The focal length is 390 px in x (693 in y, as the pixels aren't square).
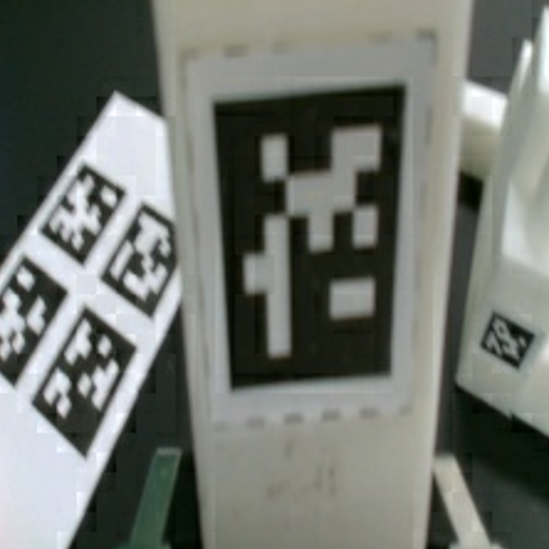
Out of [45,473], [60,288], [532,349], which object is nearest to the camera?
[532,349]

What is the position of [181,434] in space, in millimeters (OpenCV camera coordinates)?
(-54, 53, 230)

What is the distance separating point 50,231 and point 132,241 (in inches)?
2.51

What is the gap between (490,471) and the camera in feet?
0.698

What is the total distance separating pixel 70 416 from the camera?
23.8cm

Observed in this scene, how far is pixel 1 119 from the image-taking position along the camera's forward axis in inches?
13.60

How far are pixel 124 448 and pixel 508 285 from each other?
0.210 meters

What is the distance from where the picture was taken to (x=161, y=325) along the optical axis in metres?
0.257

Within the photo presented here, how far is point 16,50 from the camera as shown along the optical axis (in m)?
0.382

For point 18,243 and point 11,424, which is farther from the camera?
point 18,243

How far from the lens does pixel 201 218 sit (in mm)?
53

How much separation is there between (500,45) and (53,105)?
39.3 centimetres

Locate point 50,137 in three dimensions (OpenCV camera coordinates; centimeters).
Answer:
(-18.8, -6.5, 33.2)

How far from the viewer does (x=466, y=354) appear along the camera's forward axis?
22.0 centimetres

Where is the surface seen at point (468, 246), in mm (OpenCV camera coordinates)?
(132, -11, 265)

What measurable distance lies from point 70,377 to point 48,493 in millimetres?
42

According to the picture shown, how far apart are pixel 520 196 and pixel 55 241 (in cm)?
29.6

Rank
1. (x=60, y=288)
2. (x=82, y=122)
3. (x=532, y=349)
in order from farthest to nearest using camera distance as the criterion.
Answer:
(x=82, y=122) > (x=60, y=288) > (x=532, y=349)

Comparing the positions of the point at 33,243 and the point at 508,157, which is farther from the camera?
the point at 33,243

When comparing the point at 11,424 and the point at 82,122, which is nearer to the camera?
the point at 11,424

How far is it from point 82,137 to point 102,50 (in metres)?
0.070

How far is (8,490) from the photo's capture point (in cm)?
22.4

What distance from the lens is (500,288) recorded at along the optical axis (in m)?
0.189
